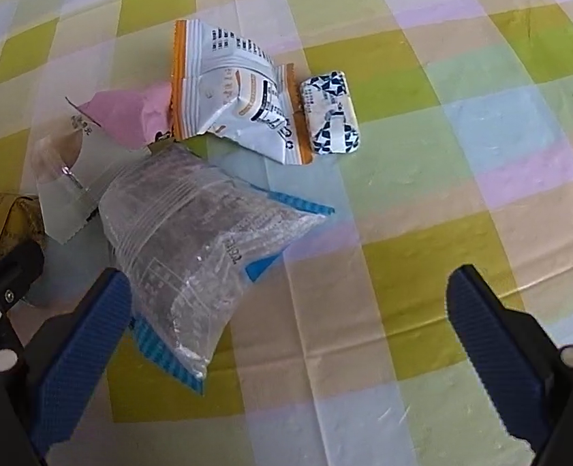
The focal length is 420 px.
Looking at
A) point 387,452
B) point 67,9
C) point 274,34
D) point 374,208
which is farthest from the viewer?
point 67,9

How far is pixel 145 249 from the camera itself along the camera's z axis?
0.132 metres

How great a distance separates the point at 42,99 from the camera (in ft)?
0.747

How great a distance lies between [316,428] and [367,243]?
2.99 inches

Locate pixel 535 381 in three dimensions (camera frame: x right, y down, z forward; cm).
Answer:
(4.8, 3.1, 6.9)

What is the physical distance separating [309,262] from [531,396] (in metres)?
0.109

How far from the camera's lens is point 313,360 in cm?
15.4

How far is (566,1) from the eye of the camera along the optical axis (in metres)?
0.194

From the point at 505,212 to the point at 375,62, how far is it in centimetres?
10.1

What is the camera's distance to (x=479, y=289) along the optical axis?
0.318 ft

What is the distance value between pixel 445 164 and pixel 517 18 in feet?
0.387

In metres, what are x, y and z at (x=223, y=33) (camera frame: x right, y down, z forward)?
(-0.028, -0.086, 0.167)

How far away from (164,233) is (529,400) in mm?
114

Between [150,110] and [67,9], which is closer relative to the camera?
[150,110]

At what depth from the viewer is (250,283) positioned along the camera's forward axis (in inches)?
6.51

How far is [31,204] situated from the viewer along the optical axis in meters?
0.180

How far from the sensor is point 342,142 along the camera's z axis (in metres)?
0.174

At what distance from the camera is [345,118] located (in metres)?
0.173

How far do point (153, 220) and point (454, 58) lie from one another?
169 mm

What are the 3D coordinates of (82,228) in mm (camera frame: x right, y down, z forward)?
(-99, 1, 188)

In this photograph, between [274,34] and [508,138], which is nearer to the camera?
[508,138]

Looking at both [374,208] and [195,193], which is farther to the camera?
[374,208]

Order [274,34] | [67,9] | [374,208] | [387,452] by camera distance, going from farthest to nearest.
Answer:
[67,9] → [274,34] → [374,208] → [387,452]
